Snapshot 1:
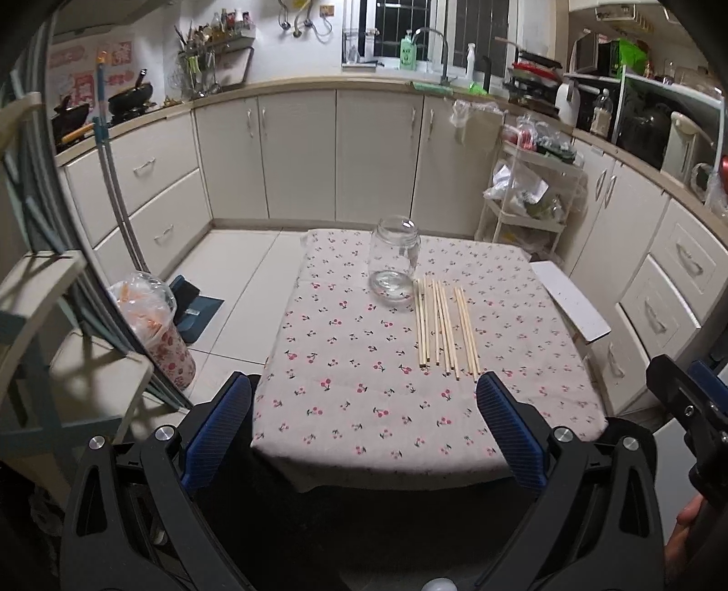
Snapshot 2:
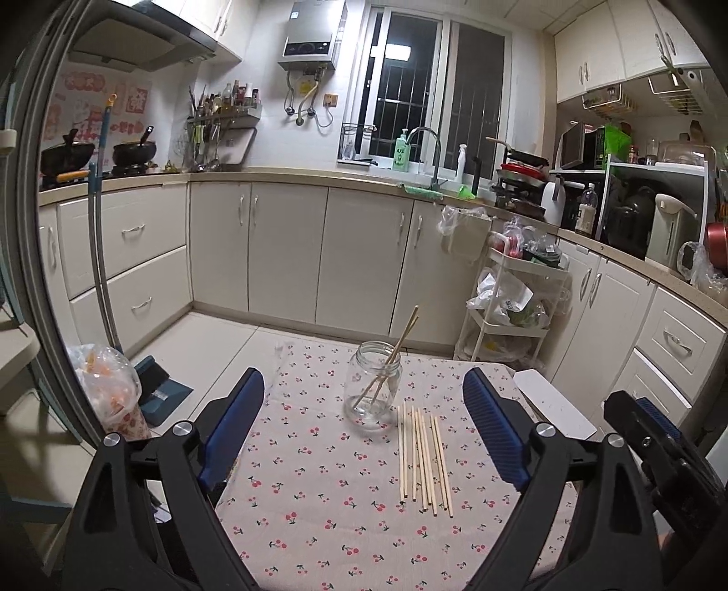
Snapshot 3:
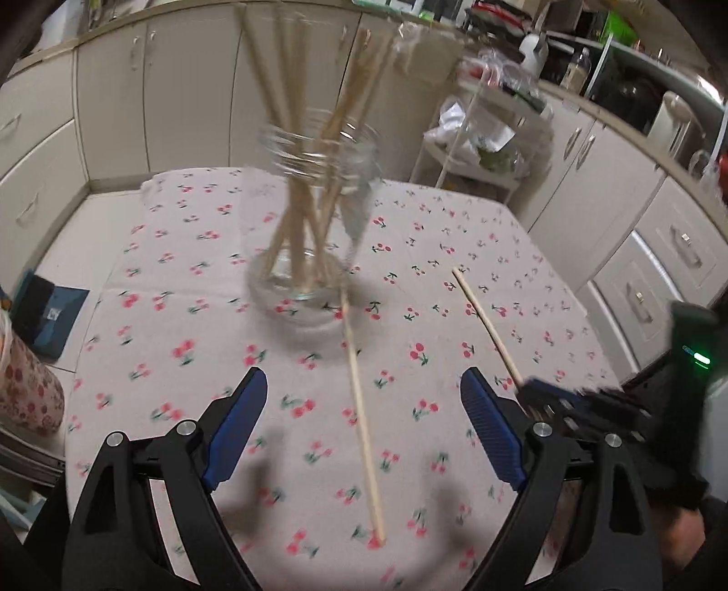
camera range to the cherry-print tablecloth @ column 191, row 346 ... 15.2 cm
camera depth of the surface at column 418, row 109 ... 82.6 cm
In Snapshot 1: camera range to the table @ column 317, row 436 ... 29.3 cm
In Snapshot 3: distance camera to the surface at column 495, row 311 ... 24.6 cm
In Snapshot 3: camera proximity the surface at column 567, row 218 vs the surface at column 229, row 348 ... the surface at column 229, row 348
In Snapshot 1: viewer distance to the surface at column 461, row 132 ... 96.0 cm
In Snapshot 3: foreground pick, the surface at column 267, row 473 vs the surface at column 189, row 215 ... the surface at column 267, row 473
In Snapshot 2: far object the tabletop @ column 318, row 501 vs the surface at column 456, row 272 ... the surface at column 456, row 272
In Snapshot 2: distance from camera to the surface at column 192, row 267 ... 134.1 cm
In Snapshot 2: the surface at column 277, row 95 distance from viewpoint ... 142.1 cm
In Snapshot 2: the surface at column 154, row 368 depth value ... 70.2 cm
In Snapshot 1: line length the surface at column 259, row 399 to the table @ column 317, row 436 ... 9.2 cm
